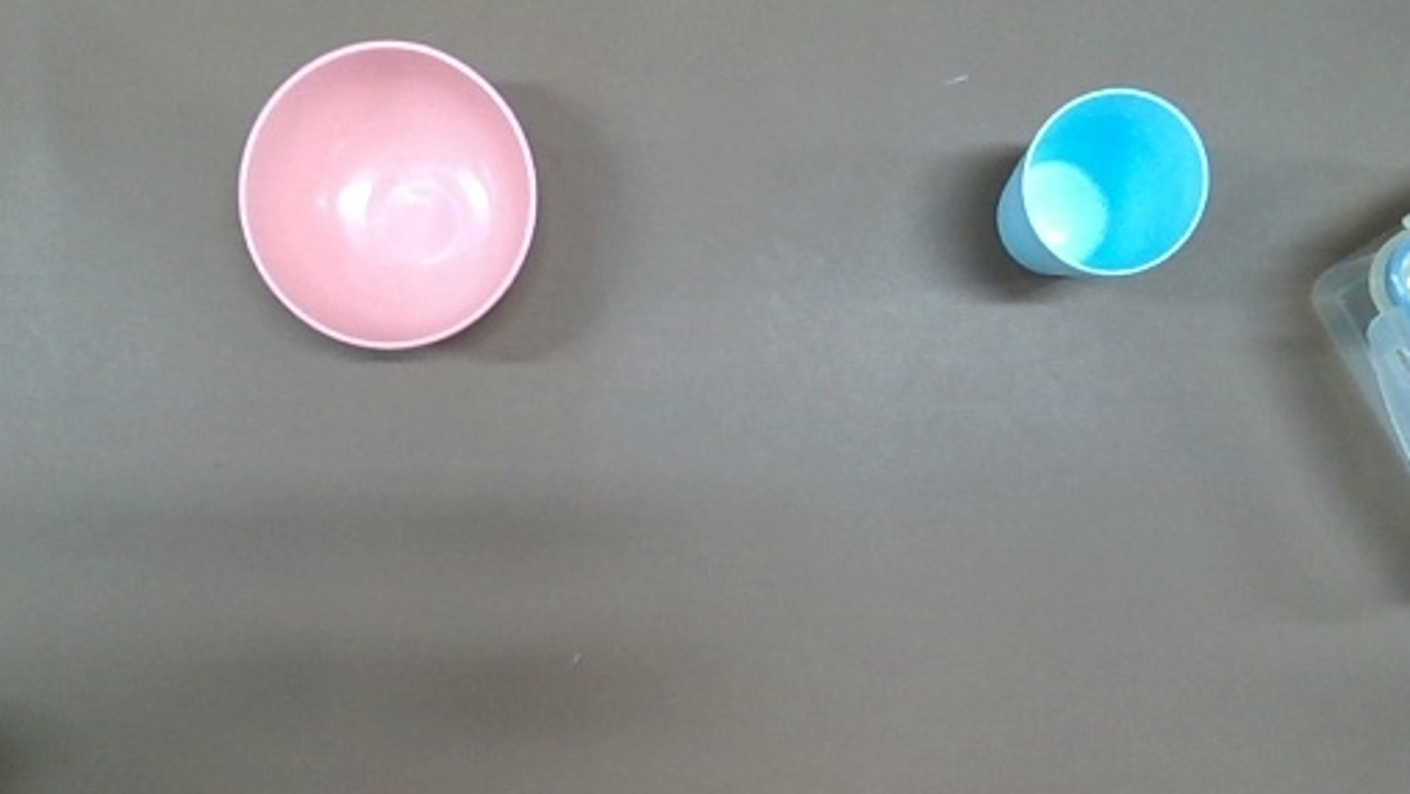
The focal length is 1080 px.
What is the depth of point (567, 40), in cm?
52.0
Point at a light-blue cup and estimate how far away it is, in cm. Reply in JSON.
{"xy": [1108, 190], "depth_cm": 50.7}
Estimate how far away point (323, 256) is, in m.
0.51
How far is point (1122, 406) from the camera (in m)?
0.53
